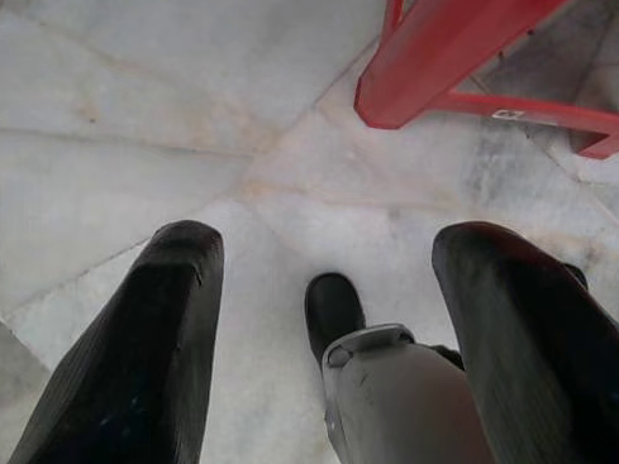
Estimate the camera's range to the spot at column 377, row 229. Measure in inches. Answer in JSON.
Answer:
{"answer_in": 25.7}
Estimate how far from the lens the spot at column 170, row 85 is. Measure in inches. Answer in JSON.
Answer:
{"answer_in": 25.4}
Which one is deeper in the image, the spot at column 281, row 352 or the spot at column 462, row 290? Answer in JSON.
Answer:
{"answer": "spot at column 281, row 352"}
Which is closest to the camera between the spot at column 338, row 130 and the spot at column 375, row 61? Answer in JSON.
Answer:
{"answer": "spot at column 375, row 61"}
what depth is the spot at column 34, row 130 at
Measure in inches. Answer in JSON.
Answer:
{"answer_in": 25.2}
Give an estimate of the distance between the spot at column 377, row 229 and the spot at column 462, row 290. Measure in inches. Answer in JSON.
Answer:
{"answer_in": 22.3}
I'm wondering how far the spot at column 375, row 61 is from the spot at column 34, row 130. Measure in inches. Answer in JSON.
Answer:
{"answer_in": 17.0}
